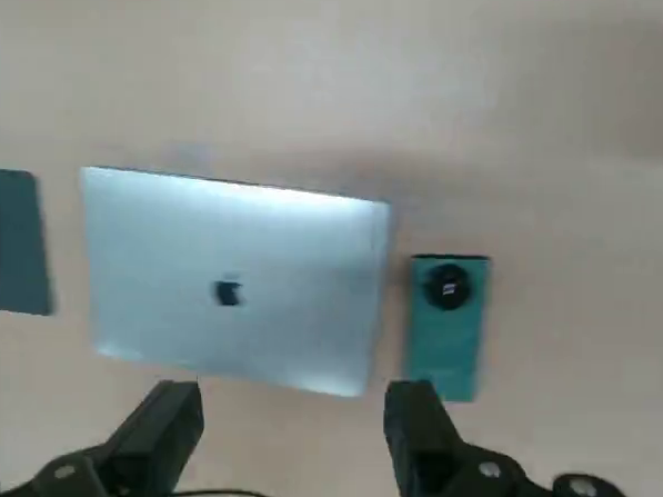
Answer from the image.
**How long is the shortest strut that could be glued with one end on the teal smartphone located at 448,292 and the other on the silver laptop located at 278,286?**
0.024 metres.

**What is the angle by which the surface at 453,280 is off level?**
13°.

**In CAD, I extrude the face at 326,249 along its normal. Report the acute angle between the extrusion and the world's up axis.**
0°.

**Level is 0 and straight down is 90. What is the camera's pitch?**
72°.

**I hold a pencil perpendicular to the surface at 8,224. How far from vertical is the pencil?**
0°.

